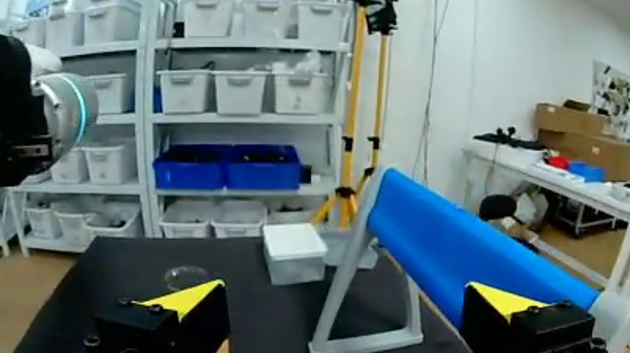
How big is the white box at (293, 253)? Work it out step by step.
Actual size ≈ 11.0 cm
Edge pixels: (265, 255), (326, 252)
Apparent size = √((326 − 265)² + (255 − 252)²) = 61 px
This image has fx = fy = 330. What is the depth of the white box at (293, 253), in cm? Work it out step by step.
Depth = focal length × actual size ÷ apparent size = 330 × 11.0 ÷ 61 = 59.5 cm
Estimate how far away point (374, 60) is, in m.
2.36
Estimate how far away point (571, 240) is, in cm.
253.5
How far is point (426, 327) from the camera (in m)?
0.47
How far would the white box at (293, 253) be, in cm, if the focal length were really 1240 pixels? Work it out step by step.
Depth = focal length × actual size ÷ apparent size = 1240 × 11.0 ÷ 61 = 223.6 cm
